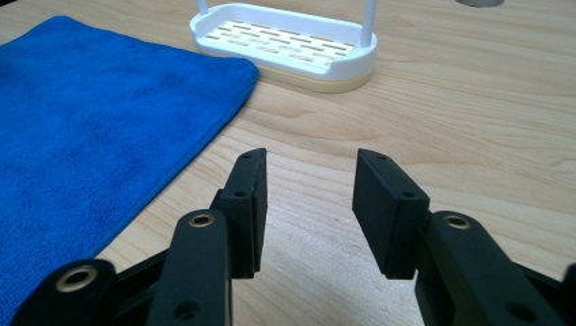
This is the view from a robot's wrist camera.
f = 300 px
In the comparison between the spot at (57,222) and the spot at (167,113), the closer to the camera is the spot at (57,222).
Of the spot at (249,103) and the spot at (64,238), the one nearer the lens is the spot at (64,238).
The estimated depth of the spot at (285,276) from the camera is 13 cm.
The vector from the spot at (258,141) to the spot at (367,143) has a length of 7 cm.
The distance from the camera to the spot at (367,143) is 19 cm.
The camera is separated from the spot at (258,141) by 19 cm.
